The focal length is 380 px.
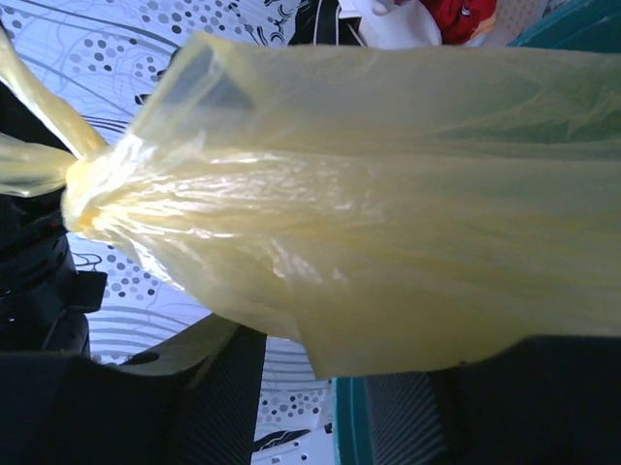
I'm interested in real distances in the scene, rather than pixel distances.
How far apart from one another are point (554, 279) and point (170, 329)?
2.191 feet

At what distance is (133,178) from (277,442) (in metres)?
0.78

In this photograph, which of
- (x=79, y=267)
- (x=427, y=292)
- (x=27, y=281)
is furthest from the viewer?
(x=79, y=267)

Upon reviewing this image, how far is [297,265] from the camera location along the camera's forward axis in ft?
0.25

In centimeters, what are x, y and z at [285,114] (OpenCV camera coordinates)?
(-0.6, -2.7, 8.2)

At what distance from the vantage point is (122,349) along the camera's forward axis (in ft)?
2.04

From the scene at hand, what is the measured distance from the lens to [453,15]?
0.45 m

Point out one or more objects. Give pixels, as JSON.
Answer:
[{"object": "yellow film", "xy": [389, 194]}]

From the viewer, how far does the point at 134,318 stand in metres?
0.63

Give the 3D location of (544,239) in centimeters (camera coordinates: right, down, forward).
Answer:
(4.7, 0.0, 7.5)

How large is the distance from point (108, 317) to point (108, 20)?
0.47m

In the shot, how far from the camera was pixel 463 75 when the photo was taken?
3.25 inches

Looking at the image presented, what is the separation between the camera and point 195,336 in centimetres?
8.9

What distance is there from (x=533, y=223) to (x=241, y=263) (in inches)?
2.38

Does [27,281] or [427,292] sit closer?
[427,292]

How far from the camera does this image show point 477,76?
0.270 feet

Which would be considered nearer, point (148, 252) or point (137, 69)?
point (148, 252)

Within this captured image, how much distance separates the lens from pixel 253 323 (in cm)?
8.3
